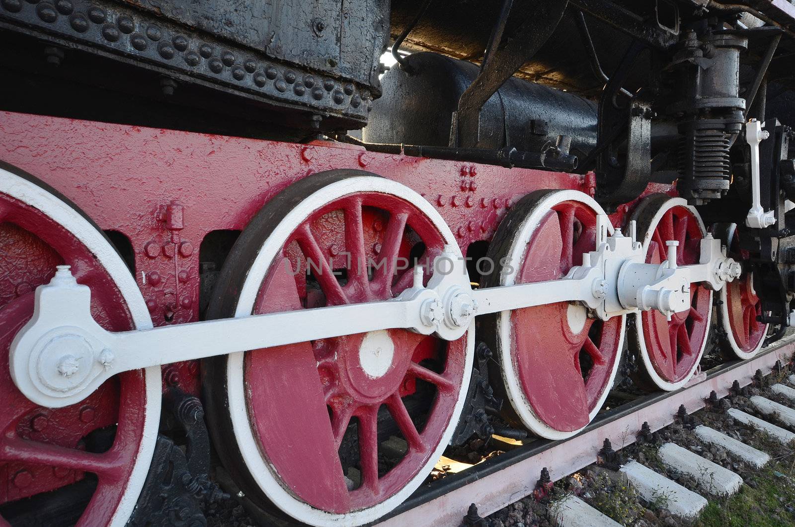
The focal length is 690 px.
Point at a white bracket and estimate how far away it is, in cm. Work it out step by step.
Pixel: (756, 198)
Edges: (754, 119), (759, 227)
Size in pixels = √((759 − 754)² + (227 − 119)²) = 108 px
Real size ≈ 72.1 cm
Distance = focal length × real size / size in pixels = 690 × 72.1 / 108 = 460.6 cm
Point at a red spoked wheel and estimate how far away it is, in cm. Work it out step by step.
Pixel: (550, 333)
Edges: (543, 190), (557, 439)
Size in pixels = √((557 − 543)² + (439 − 190)²) = 249 px
Real size ≈ 132.0 cm
Distance = focal length × real size / size in pixels = 690 × 132.0 / 249 = 365.8 cm
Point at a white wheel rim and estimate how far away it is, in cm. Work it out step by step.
Pixel: (507, 324)
Edges: (537, 434), (547, 195)
Size in pixels = √((547 − 537)² + (434 − 195)²) = 239 px
Real size ≈ 121.3 cm
Distance = focal length × real size / size in pixels = 690 × 121.3 / 239 = 350.2 cm
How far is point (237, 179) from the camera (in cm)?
262.1
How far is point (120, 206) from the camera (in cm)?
236.4
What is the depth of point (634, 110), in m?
4.186
